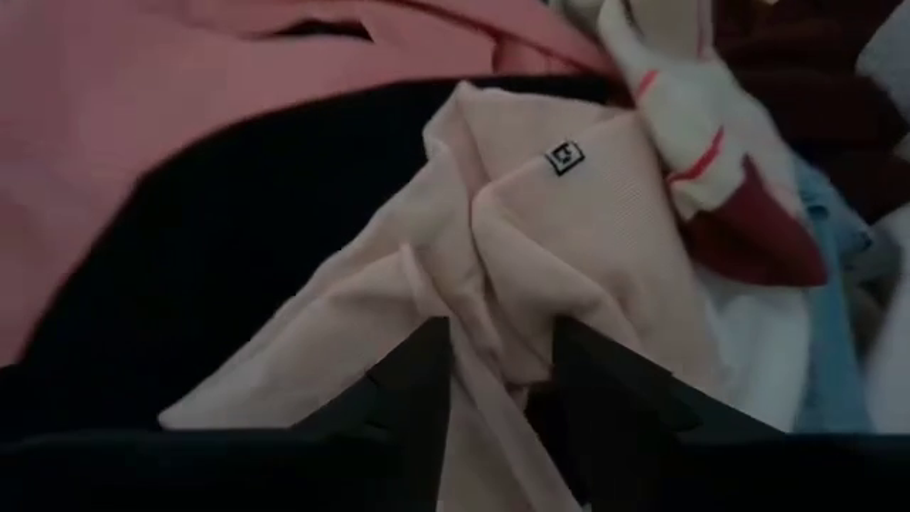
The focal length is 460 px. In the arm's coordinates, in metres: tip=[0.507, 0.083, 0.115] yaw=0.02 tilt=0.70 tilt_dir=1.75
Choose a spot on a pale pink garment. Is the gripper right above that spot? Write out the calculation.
Pale pink garment: at (541, 243)
Spot straight below the gripper: (502, 337)
Gap right in the image ≈ 0.009 m
Gap up in the image ≈ 0.016 m
Image right, in the arm's axes = (cos(yaw), sin(yaw)) = (cos(0.02), sin(0.02)) = (1.000, 0.020)
Image up, in the arm's axes = (-sin(yaw), cos(yaw)) = (-0.020, 1.000)
Move = gap right × image right + gap up × image up = 0.009 × (1.000, 0.020) + 0.016 × (-0.020, 1.000) = (0.009, 0.016) m
Goal = tip + move = (0.507, 0.083) + (0.009, 0.016) = (0.516, 0.099) m
Distance to move = √(0.009² + 0.016²) = 0.018 m
Lined up (within 0.02 m)? 0.018 < 0.02, so yes
